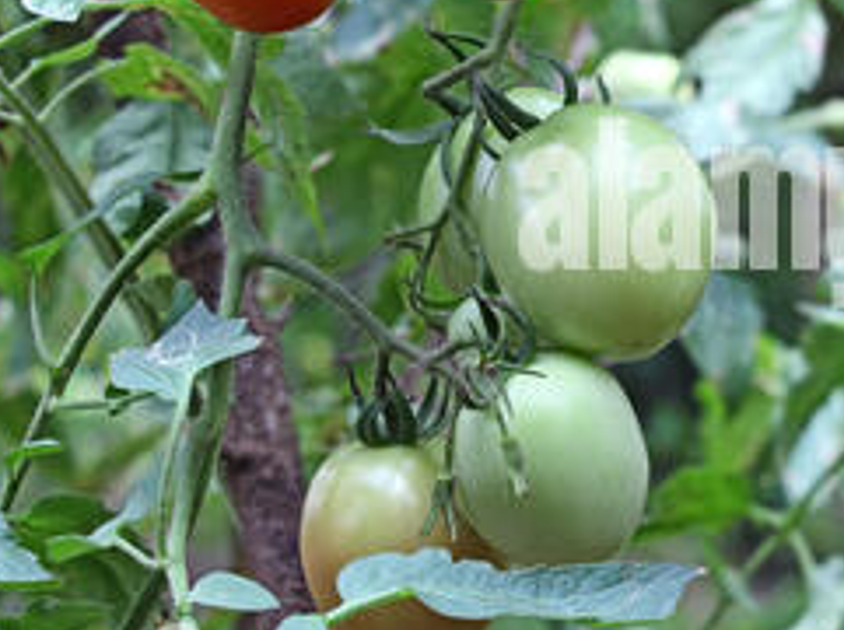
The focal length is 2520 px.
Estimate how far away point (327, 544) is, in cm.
65.5
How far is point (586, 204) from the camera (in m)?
0.62
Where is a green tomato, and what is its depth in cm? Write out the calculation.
Location: (600, 232)
Opposite edges: (565, 110), (639, 358)
Apparent span = √((639 - 565)² + (358 - 110)²) = 259 px
Physical span ≈ 6.4 cm
Depth = focal length · physical span / apparent span = 2520 · 6.4 / 259 = 62.3 cm
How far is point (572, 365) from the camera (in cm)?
63.5
